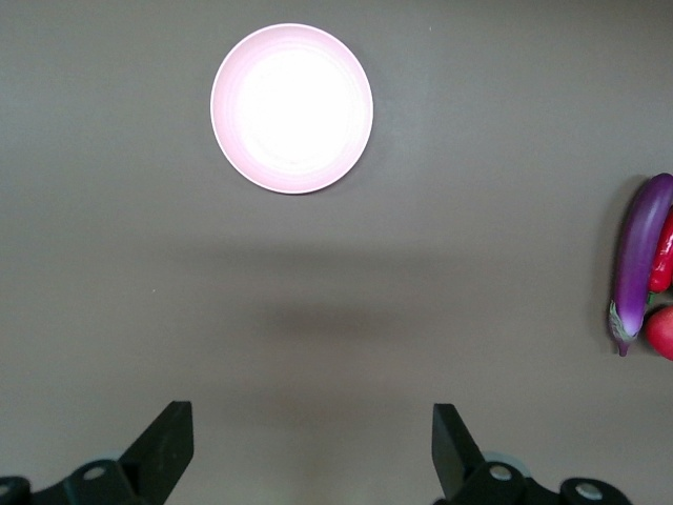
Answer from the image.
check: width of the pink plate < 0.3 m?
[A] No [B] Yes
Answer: [B] Yes
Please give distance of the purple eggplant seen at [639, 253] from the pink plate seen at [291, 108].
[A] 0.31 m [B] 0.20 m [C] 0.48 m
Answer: [C] 0.48 m
